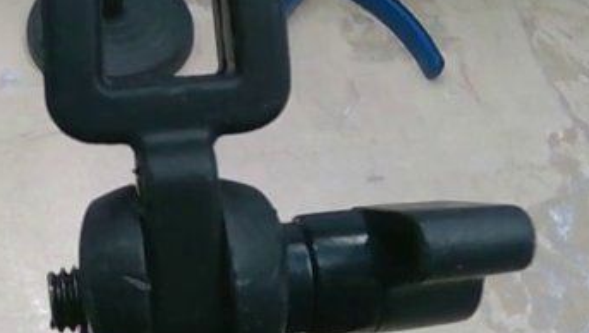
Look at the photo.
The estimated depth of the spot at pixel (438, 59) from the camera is 50.5cm.
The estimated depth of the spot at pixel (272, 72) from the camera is 8.4cm.
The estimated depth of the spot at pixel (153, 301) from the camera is 7.4cm.
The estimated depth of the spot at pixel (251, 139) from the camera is 45.3cm.
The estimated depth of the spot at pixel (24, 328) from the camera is 35.5cm.
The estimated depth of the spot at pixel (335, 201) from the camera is 43.6cm.
